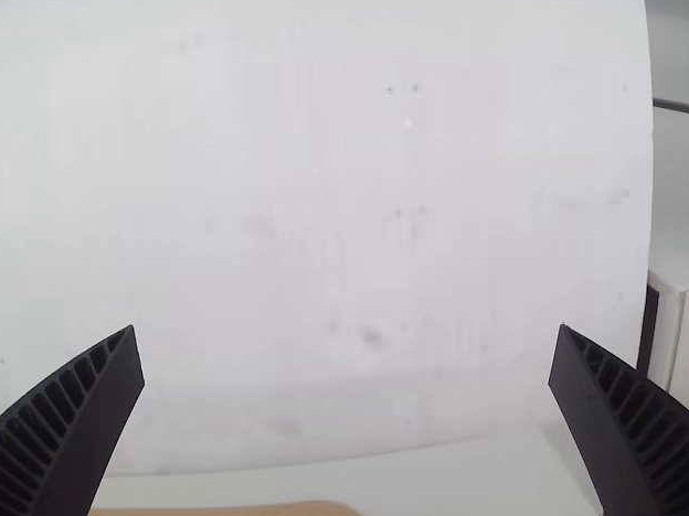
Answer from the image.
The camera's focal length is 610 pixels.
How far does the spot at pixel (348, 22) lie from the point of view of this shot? 0.630 metres.
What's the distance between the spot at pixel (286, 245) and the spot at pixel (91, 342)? 0.277 metres.
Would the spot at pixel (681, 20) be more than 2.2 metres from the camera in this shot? No.
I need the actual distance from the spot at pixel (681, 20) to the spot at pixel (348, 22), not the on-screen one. 0.843 metres.
